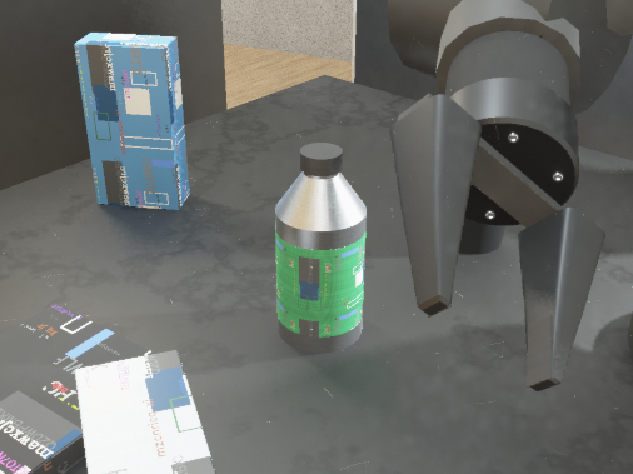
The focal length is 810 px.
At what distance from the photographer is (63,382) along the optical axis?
559mm

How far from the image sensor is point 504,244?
76.5cm

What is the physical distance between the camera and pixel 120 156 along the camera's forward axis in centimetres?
80.3

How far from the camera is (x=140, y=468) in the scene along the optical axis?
0.413 m

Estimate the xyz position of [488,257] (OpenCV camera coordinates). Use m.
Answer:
(0.158, 0.018, 0.745)

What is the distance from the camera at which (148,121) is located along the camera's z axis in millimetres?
780

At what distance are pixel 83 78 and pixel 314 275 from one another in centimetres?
33.7

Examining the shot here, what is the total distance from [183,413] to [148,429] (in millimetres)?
22

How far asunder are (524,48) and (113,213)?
1.652 ft

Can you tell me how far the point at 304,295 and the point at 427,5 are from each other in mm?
222

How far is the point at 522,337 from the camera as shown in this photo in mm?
637

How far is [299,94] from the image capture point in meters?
1.130

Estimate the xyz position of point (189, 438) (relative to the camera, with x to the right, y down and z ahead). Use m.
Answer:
(-0.068, 0.108, 0.433)

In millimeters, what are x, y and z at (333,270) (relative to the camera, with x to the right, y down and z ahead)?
(12, 24, 583)

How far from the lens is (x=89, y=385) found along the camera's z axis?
0.470 metres

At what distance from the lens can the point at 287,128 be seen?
102.0cm
